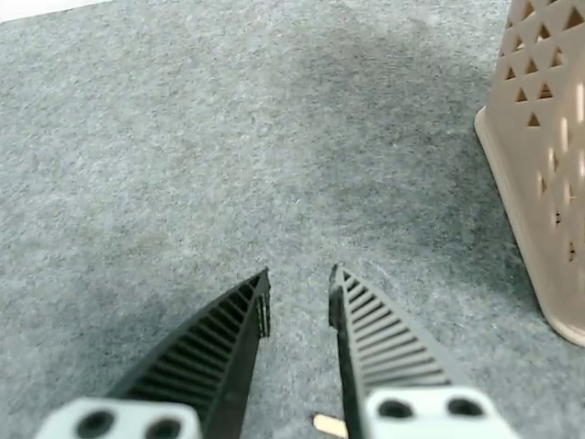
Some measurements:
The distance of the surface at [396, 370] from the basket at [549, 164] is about 123 millimetres.
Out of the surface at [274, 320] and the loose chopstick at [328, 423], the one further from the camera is the surface at [274, 320].
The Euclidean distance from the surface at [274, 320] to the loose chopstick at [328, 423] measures 49 millimetres.
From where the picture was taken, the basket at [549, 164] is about 162 millimetres away.
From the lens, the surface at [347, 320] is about 99 millimetres away.
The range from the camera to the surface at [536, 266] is 177 millimetres.
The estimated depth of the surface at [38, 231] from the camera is 249 millimetres.
